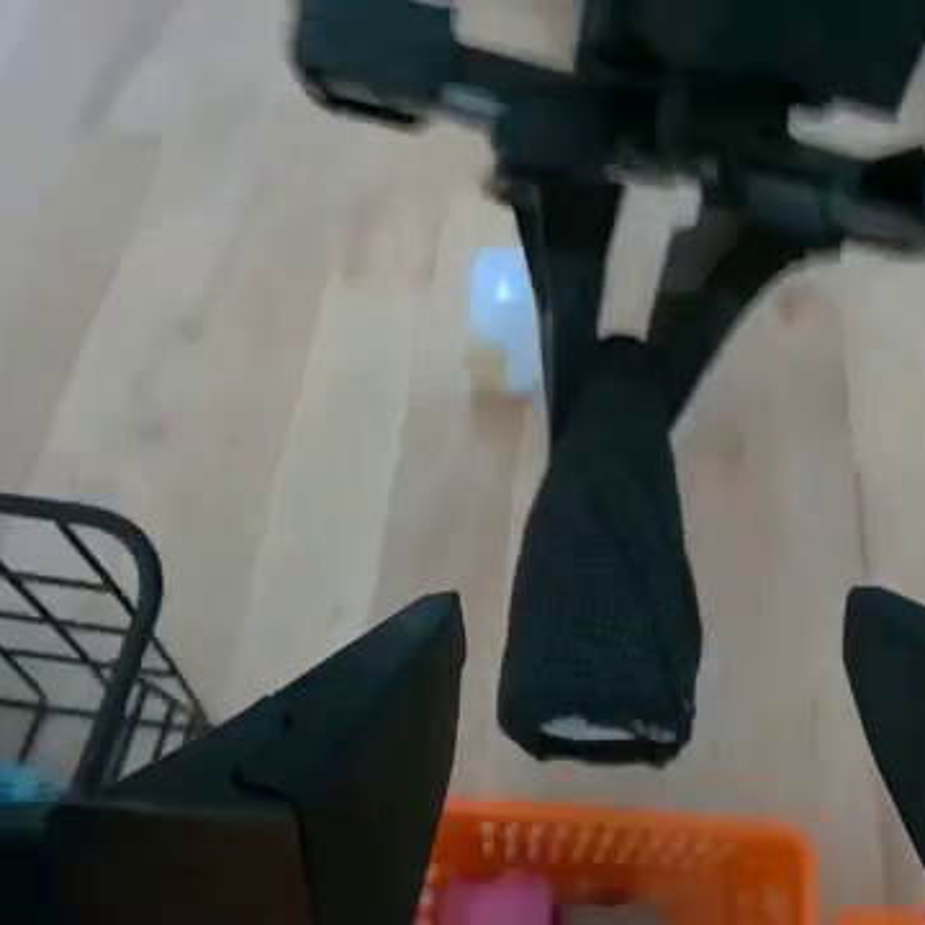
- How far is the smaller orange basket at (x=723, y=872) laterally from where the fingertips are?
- right: 33 mm
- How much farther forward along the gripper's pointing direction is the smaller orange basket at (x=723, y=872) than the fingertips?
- around 97 mm
